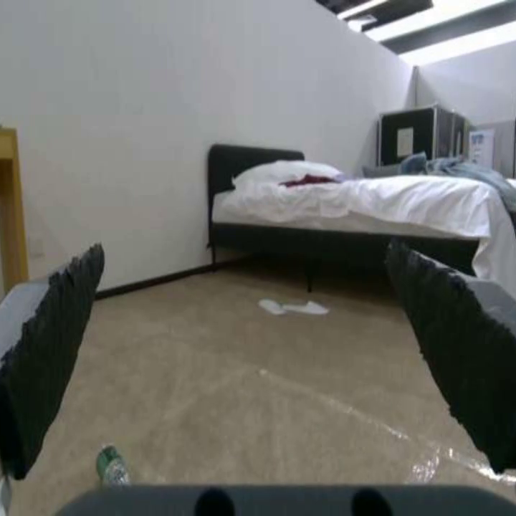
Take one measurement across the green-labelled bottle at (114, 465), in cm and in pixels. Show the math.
Real size ≈ 6.9 cm
Edges: (97, 471), (125, 462)
Size in pixels = √((125 - 97)² + (471 - 462)²) = 29 px
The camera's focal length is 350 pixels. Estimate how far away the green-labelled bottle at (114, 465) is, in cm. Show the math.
Depth = focal length · real size / size in pixels = 350 · 6.9 / 29 = 83.3 cm
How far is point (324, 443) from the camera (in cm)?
100.2
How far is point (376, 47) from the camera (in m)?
4.90
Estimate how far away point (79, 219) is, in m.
2.27
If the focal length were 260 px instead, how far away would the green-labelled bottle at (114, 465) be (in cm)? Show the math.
Depth = focal length · real size / size in pixels = 260 · 6.9 / 29 = 61.9 cm
